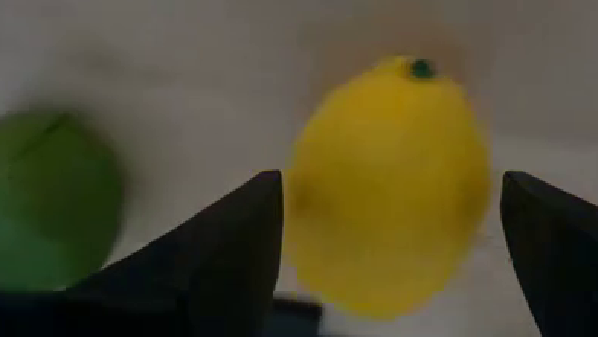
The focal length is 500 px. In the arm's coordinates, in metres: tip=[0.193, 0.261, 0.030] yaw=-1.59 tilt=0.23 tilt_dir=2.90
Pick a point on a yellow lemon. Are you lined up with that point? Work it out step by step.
Yellow lemon: pixel (388, 186)
Going straight down, the gripper lands at: (399, 189)
Error right in the image: about -0.003 m
Error up in the image: about 0.004 m
Image right, in the arm's axes = (cos(yaw), sin(yaw)) = (cos(-1.59), sin(-1.59)) = (-0.019, -1.000)
Image up, in the arm's axes = (-sin(yaw), cos(yaw)) = (1.000, -0.019)
Move = error right * image right + error up * image up = -0.003 * (-0.019, -1.000) + 0.004 * (1.000, -0.019) = (0.004, 0.003) m
New position = tip + move = (0.193, 0.261) + (0.004, 0.003) = (0.197, 0.264) m
Distance to move = sqrt(0.004^2 + 0.003^2) = 0.005 m
Lined up (within 0.02 m)? 0.005 < 0.02, so yes
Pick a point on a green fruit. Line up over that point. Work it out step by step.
Green fruit: pixel (23, 198)
Going straight down, the gripper lands at: (399, 189)
Error right in the image: about -0.094 m
Error up in the image: about -0.012 m
Image right, in the arm's axes = (cos(yaw), sin(yaw)) = (cos(-1.59), sin(-1.59)) = (-0.019, -1.000)
Image up, in the arm's axes = (-sin(yaw), cos(yaw)) = (1.000, -0.019)
Move = error right * image right + error up * image up = -0.094 * (-0.019, -1.000) + (-0.012) * (1.000, -0.019) = (-0.010, 0.094) m
New position = tip + move = (0.193, 0.261) + (-0.010, 0.094) = (0.183, 0.355) m
Distance to move = sqrt((-0.010)^2 + 0.094^2) = 0.095 m
Lined up to begin with (within 0.02 m)? 0.095 >= 0.02, so no
